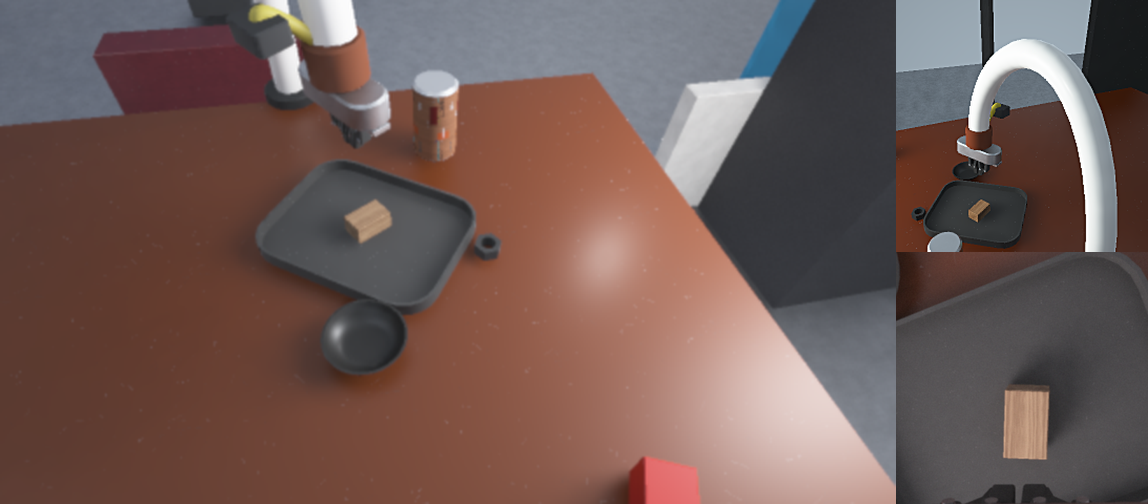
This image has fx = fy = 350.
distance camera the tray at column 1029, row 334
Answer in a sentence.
The tray at column 1029, row 334 lies at roughly 10.9 inches from the camera.
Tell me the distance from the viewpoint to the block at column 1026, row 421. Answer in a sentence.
The block at column 1026, row 421 lies at roughly 10.2 inches from the camera.
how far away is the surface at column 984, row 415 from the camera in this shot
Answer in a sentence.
The surface at column 984, row 415 is at a depth of 11.4 inches.
